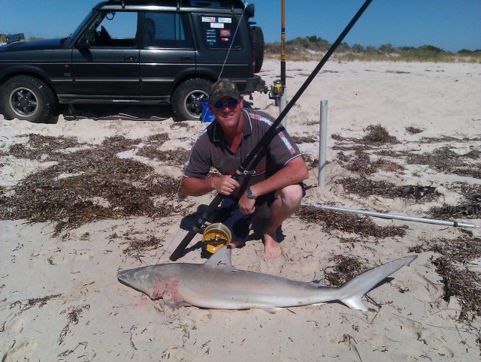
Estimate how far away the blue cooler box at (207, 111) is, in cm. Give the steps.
Opposite edges: (207, 100), (207, 123)
True span ≈ 41.7 cm
Span in pixels = 123 - 100 = 23 px
Focal length ≈ 390 px
Distance = focal length × true span / span in pixels = 390 × 41.7 / 23 = 707.1 cm
